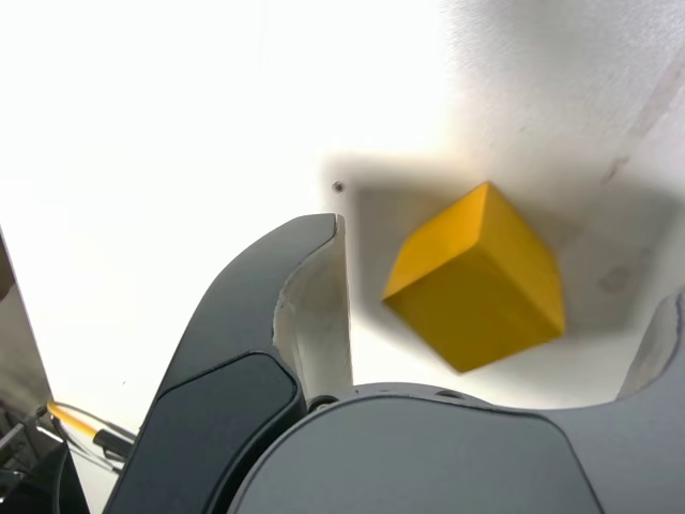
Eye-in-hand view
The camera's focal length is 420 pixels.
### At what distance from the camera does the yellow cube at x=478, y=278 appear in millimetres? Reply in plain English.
The depth is 123 millimetres.

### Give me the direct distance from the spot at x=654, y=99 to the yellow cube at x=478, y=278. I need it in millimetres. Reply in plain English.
Approximately 70 millimetres.

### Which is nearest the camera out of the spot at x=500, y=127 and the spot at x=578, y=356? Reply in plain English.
Looks like the spot at x=500, y=127.

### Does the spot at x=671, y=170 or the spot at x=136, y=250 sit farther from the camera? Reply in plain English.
The spot at x=136, y=250 is farther.

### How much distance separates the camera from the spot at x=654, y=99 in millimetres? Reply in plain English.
It's 117 millimetres away.

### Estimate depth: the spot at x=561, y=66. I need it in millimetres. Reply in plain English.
Somewhere near 120 millimetres.

